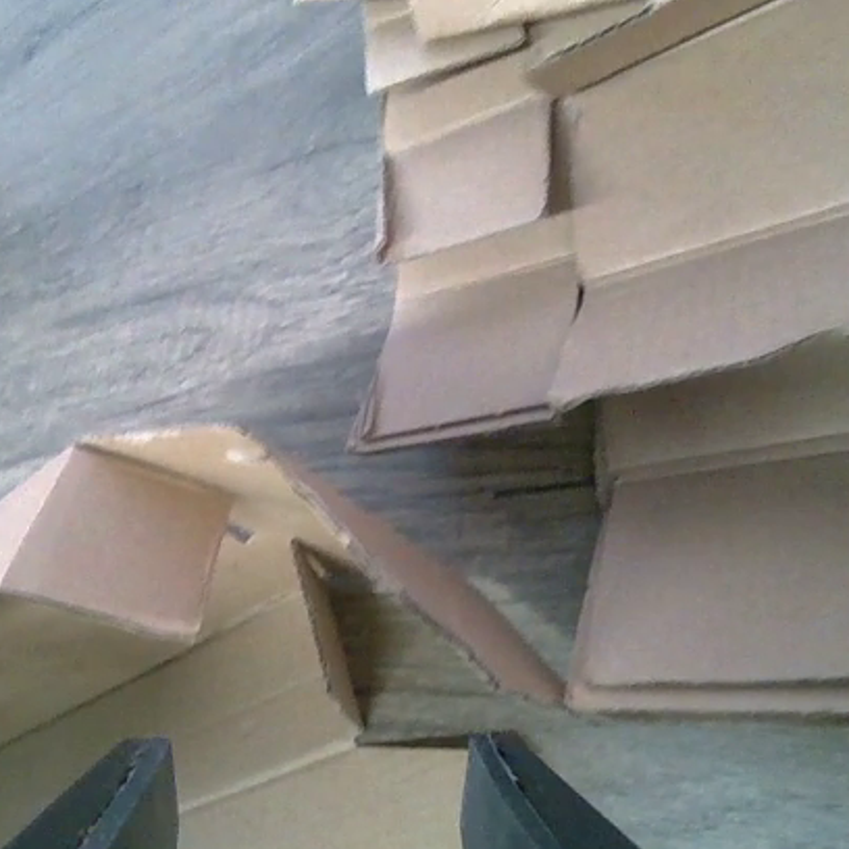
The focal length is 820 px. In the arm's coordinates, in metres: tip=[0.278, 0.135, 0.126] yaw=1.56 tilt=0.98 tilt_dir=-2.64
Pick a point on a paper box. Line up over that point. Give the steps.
Paper box: pixel (140, 592)
Where the gripper would land: (624, 798)
Gap right in the picture ≈ -0.070 m
Gap up in the picture ≈ 0.040 m
Picture right, in the arm's axes = (cos(yaw), sin(yaw)) = (cos(1.56), sin(1.56)) = (0.011, 1.000)
Picture up, in the arm's axes = (-sin(yaw), cos(yaw)) = (-1.000, 0.011)
Move = gap right × picture right + gap up × picture up = -0.070 × (0.011, 1.000) + 0.040 × (-1.000, 0.011) = (-0.041, -0.070) m
New position = tip + move = (0.278, 0.135) + (-0.041, -0.070) = (0.237, 0.065) m
Distance to move = √((-0.041)² + (-0.070)²) = 0.081 m
Lined up before moving (within 0.02 m)? 0.081 ≥ 0.02, so no
